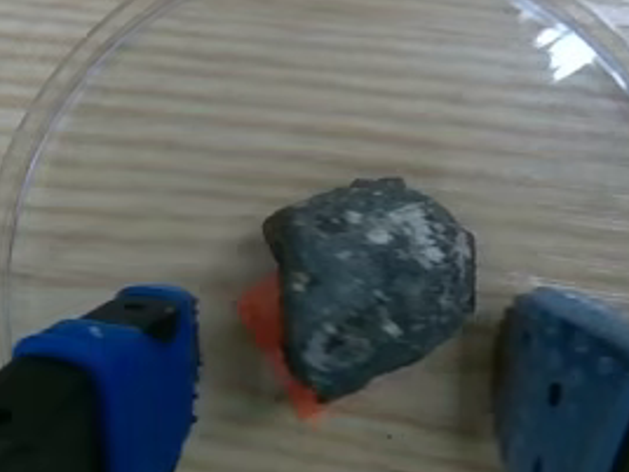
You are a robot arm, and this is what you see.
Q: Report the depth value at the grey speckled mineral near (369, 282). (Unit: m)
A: 0.102 m
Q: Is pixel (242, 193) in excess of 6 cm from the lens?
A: yes
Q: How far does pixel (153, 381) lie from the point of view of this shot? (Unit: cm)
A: 11.4 cm
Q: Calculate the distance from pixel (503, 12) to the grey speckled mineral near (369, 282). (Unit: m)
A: 0.043 m
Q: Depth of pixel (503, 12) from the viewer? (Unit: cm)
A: 12.2 cm
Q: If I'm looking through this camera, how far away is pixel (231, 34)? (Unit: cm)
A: 12.2 cm
